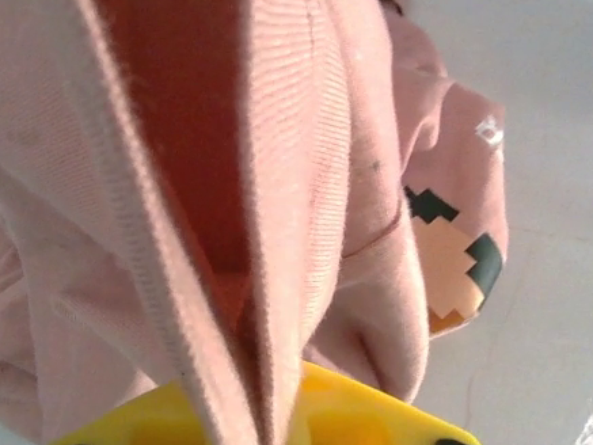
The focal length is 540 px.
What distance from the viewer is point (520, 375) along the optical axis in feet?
0.800

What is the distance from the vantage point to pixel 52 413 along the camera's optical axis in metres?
0.177

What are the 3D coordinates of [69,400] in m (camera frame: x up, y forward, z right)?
(-0.058, 0.170, -0.073)

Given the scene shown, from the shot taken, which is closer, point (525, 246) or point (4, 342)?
point (4, 342)

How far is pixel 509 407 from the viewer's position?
0.239 metres

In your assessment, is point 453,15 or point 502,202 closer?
point 502,202

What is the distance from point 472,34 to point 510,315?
16.2 cm

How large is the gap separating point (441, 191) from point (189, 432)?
0.201 meters

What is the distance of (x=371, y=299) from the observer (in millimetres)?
148

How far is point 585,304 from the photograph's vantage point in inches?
10.04

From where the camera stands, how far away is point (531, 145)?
0.284 m

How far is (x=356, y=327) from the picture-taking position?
0.171 m

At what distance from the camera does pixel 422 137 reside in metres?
0.249

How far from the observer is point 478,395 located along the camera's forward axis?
0.790 ft

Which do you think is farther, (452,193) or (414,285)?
(452,193)

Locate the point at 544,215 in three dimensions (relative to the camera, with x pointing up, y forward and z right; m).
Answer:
(0.004, 0.271, 0.121)

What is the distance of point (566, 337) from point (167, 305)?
24.7 cm

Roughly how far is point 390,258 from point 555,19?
257 millimetres

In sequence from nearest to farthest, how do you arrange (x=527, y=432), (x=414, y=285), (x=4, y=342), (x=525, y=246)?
(x=414, y=285) < (x=4, y=342) < (x=527, y=432) < (x=525, y=246)

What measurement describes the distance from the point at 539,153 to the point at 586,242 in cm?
5.0

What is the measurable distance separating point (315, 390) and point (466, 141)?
20.0 cm

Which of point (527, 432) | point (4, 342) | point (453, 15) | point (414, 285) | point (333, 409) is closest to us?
point (333, 409)

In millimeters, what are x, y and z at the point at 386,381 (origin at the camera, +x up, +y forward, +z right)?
(-54, 189, 30)
